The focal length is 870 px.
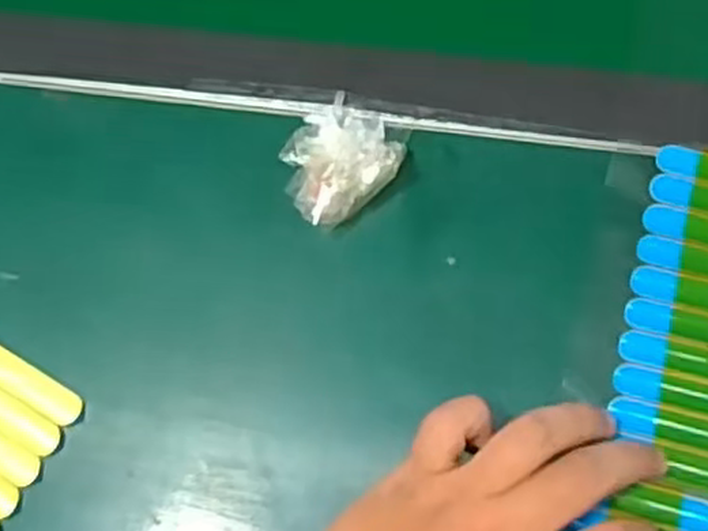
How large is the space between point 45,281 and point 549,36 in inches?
22.63

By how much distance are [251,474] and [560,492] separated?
13.8 cm

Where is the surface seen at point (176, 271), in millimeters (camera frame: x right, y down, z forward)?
(-85, 3, 422)

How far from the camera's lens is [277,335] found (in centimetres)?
41.2

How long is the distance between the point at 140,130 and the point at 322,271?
0.119 meters

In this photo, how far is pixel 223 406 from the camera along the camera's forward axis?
1.321ft

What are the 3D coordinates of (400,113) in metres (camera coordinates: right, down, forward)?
(0.024, -0.077, 0.437)

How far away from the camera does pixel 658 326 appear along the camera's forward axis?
0.392 m

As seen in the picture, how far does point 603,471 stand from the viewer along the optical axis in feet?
1.105

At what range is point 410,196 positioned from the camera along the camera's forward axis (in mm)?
425

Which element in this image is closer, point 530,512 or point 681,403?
point 530,512

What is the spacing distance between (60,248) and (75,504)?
0.123 metres

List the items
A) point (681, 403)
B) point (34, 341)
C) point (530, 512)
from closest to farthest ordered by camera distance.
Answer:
point (530, 512) → point (681, 403) → point (34, 341)

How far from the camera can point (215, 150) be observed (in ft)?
1.432

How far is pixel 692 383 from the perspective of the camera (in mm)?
382

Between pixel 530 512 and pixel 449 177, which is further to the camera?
pixel 449 177

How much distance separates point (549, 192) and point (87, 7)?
392mm

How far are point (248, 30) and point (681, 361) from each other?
49.1cm

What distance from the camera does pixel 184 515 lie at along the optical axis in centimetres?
38.7

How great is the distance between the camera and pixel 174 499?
390mm

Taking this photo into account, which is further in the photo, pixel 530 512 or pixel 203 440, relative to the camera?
pixel 203 440

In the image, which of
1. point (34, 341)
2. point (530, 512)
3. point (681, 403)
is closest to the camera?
point (530, 512)

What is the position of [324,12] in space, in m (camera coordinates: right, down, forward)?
(-0.026, -0.227, 0.767)
